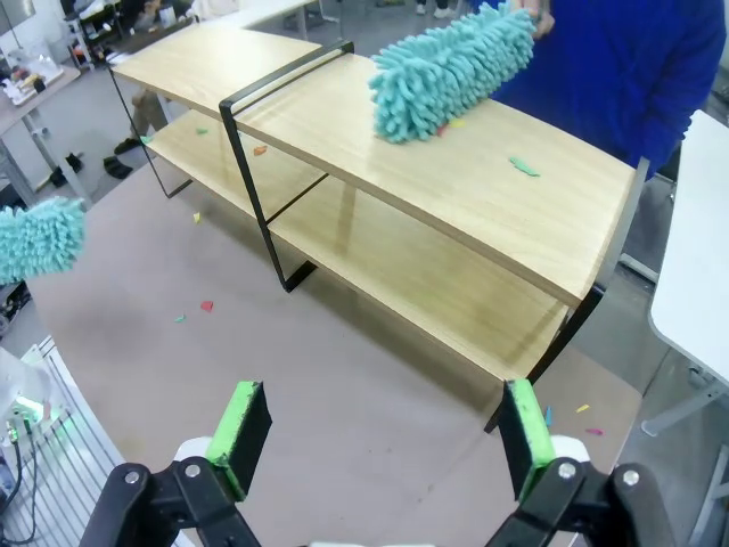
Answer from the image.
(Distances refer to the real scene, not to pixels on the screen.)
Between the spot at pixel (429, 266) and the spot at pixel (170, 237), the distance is 56.2 cm.
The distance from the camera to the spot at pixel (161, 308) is 68.8 cm.
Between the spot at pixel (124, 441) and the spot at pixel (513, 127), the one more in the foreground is the spot at pixel (513, 127).
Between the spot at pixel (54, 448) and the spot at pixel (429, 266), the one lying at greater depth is the spot at pixel (54, 448).
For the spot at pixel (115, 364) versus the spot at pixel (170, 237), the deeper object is the spot at pixel (170, 237).
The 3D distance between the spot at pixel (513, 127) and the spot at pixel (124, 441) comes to 69.6 cm.
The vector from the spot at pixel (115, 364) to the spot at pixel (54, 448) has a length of 32.4 cm.
